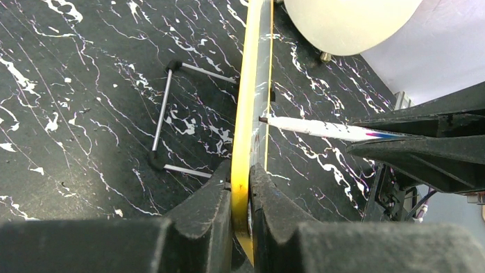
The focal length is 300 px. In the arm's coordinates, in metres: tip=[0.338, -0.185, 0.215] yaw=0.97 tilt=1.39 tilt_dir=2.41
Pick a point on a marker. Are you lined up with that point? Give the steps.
Marker: pixel (315, 128)
Going straight down, the gripper lands at: (127, 225)
Error right in the image ≈ 0.056 m
Error up in the image ≈ 0.037 m
Image right, in the arm's axes = (cos(yaw), sin(yaw)) = (cos(0.97), sin(0.97)) = (0.565, 0.825)
Image up, in the arm's axes = (-sin(yaw), cos(yaw)) = (-0.825, 0.565)
Move = error right × image right + error up × image up = 0.056 × (0.565, 0.825) + 0.037 × (-0.825, 0.565) = (0.001, 0.067) m
New position = tip + move = (0.338, -0.185) + (0.001, 0.067) = (0.339, -0.118) m
Length of the move = √(0.001² + 0.067²) = 0.067 m
Lined up (within 0.02 m)? 0.067 ≥ 0.02, so no
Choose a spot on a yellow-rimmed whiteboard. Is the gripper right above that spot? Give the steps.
Yellow-rimmed whiteboard: pixel (250, 140)
Going straight down, the gripper lands at: (127, 225)
Error right in the image ≈ -0.011 m (measured parallel to the ground, though from here the point appears right of the landing spot)
Error up in the image ≈ 0.002 m
Image right, in the arm's axes = (cos(yaw), sin(yaw)) = (cos(0.97), sin(0.97)) = (0.565, 0.825)
Image up, in the arm's axes = (-sin(yaw), cos(yaw)) = (-0.825, 0.565)
Move = error right × image right + error up × image up = -0.011 × (0.565, 0.825) + 0.002 × (-0.825, 0.565) = (-0.008, -0.008) m
New position = tip + move = (0.338, -0.185) + (-0.008, -0.008) = (0.330, -0.193) m
Length of the move = √((-0.008)² + (-0.008)²) = 0.011 m
Lined up (within 0.02 m)? 0.011 < 0.02, so yes
